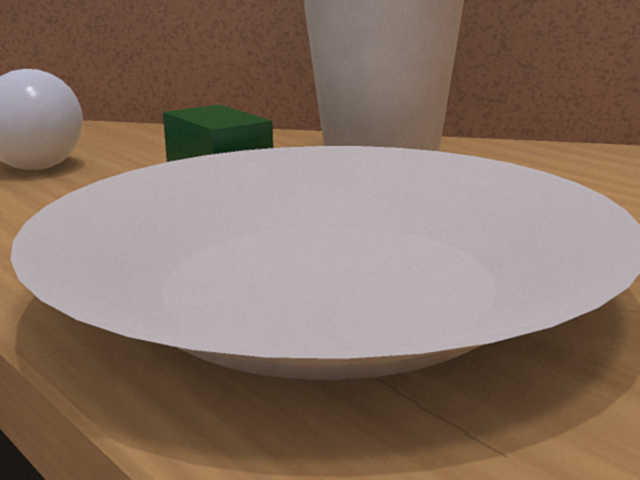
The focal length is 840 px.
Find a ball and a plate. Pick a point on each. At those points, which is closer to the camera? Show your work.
Ball: at (37, 119), depth ≈ 34.0 cm
Plate: at (328, 257), depth ≈ 24.9 cm
Comparison: 24.9 < 34.0
Closer: plate
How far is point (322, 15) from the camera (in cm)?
31.5
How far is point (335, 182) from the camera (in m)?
0.29
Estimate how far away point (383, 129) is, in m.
0.32
